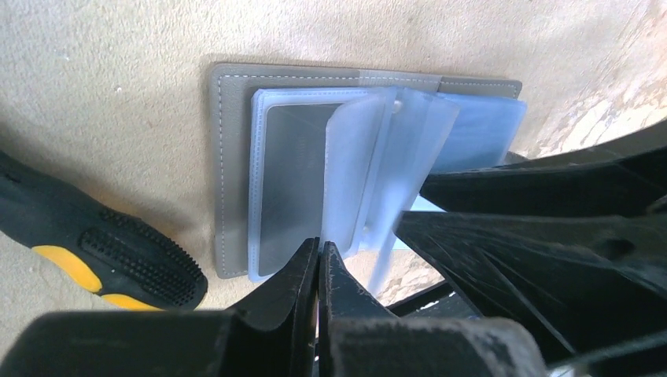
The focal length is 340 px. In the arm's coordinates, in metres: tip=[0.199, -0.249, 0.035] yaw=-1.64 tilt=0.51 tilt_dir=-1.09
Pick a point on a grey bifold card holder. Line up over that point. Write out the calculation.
Grey bifold card holder: pixel (237, 78)
Going straight down, the gripper lands at: (300, 214)
Error right in the image ≈ -0.021 m
Error up in the image ≈ 0.069 m
Image right, in the arm's axes = (cos(yaw), sin(yaw)) = (cos(-1.64), sin(-1.64)) = (-0.069, -0.998)
Image up, in the arm's axes = (-sin(yaw), cos(yaw)) = (0.998, -0.069)
Move = error right · image right + error up · image up = -0.021 · (-0.069, -0.998) + 0.069 · (0.998, -0.069) = (0.070, 0.016) m
Goal = tip + move = (0.199, -0.249) + (0.070, 0.016) = (0.269, -0.233) m
Distance to move = √(0.070² + 0.016²) = 0.072 m
Already lined up (within 0.02 m)? 0.072 ≥ 0.02, so no
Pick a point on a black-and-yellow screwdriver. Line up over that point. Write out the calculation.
Black-and-yellow screwdriver: pixel (114, 254)
Going straight down, the gripper lands at: (300, 214)
Error right in the image ≈ -0.073 m
Error up in the image ≈ 0.022 m, ignoring height (the point only appears below the landing spot because of the viewpoint)
Image right, in the arm's axes = (cos(yaw), sin(yaw)) = (cos(-1.64), sin(-1.64)) = (-0.069, -0.998)
Image up, in the arm's axes = (-sin(yaw), cos(yaw)) = (0.998, -0.069)
Move = error right · image right + error up · image up = -0.073 · (-0.069, -0.998) + 0.022 · (0.998, -0.069) = (0.027, 0.071) m
Goal = tip + move = (0.199, -0.249) + (0.027, 0.071) = (0.226, -0.178) m
Distance to move = √(0.027² + 0.071²) = 0.076 m
Already lined up (within 0.02 m)? 0.076 ≥ 0.02, so no
